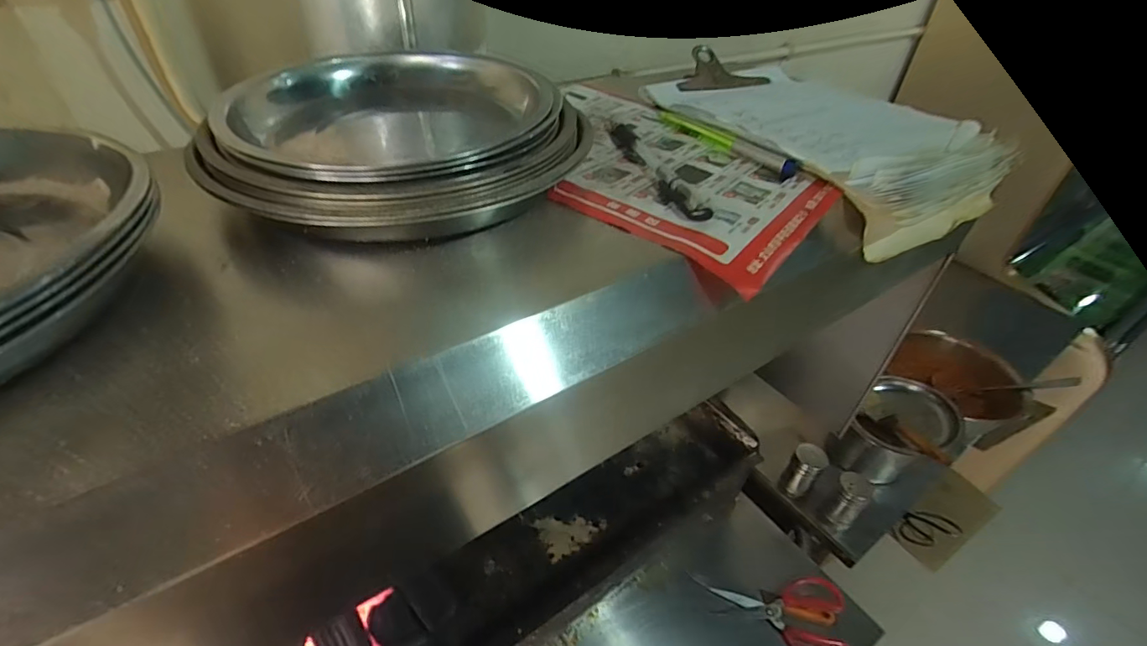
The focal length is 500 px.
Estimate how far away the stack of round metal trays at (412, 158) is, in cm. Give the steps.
Opposite edges: (184, 161), (591, 135)
Physical span: about 23.2 cm
Span in the image = sqrt((591 - 184)^2 + (161 - 135)^2) = 408 px
Depth = focal length * physical span / span in the image = 500 * 23.2 / 408 = 28.4 cm
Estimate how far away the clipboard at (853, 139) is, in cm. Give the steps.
Opposite edges: (644, 89), (997, 188)
Physical span: about 30.0 cm
Span in the image = sqrt((997 - 644)^2 + (188 - 89)^2) = 367 px
Depth = focal length * physical span / span in the image = 500 * 30.0 / 367 = 40.9 cm
